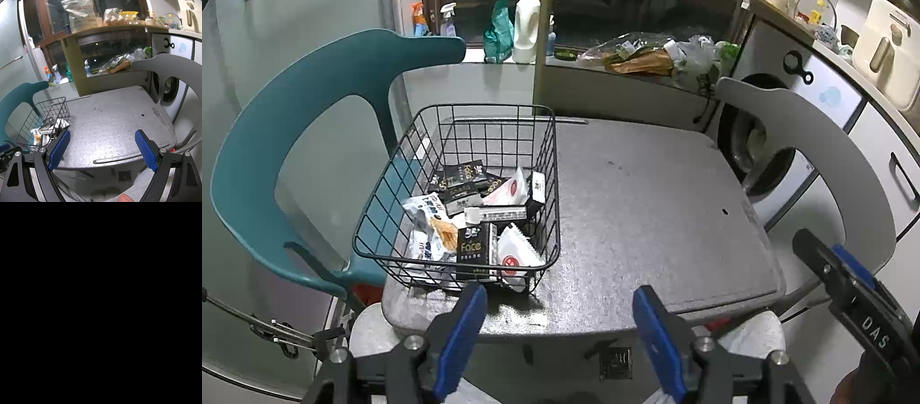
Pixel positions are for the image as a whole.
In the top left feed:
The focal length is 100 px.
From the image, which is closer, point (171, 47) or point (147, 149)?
point (147, 149)

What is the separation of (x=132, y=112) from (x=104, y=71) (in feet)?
2.392

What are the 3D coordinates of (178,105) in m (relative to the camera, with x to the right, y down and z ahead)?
(0.559, 0.025, 0.515)

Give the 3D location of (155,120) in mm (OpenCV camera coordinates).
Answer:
(232, 81, 355)

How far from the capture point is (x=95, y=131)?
0.372 m

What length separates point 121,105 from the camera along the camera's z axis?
1.540ft

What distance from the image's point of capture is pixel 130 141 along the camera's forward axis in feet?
1.024

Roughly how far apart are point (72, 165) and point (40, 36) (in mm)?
1340

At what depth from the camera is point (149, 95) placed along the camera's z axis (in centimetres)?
48.7

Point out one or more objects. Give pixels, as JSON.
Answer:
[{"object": "basket", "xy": [29, 132]}]

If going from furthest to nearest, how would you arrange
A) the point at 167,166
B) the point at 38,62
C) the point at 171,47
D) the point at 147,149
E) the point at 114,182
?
the point at 38,62, the point at 114,182, the point at 171,47, the point at 147,149, the point at 167,166

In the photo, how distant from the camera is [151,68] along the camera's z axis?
0.435 m

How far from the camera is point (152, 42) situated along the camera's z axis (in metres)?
0.703

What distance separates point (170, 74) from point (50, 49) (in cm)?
122.8

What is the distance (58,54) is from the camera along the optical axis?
98.2cm

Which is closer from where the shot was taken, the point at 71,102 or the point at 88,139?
the point at 88,139

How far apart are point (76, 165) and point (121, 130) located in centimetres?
21.7

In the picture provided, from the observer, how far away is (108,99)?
0.524 metres
